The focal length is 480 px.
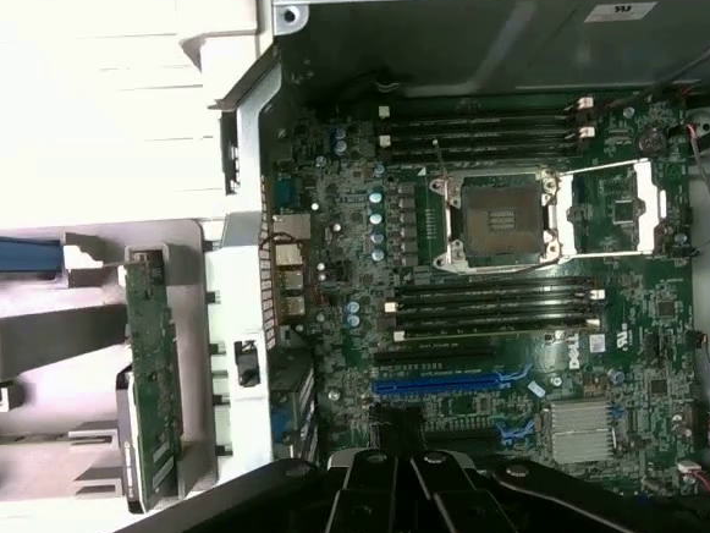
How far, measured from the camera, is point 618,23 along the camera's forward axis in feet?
0.839

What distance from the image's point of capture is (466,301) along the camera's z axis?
349mm

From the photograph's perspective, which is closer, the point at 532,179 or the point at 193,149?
the point at 532,179

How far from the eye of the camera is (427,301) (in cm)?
34.8

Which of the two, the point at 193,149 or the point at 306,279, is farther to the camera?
the point at 193,149

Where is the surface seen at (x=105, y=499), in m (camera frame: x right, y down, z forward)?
(-0.195, 0.182, 0.372)

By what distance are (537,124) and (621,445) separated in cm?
24.8

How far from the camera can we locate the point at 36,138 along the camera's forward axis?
37.5cm

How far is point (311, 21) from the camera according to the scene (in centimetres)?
21.3

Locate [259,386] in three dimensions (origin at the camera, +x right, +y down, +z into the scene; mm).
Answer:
(-40, 51, 202)

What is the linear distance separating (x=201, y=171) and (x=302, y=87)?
0.382 ft

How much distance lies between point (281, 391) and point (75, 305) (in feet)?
0.708

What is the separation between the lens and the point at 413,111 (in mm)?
350

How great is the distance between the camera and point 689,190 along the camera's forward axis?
0.357m

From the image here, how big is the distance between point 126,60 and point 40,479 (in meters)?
0.329

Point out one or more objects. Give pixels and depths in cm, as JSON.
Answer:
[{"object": "gpu", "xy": [152, 378], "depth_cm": 30.6}]

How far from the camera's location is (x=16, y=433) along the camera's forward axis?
367mm
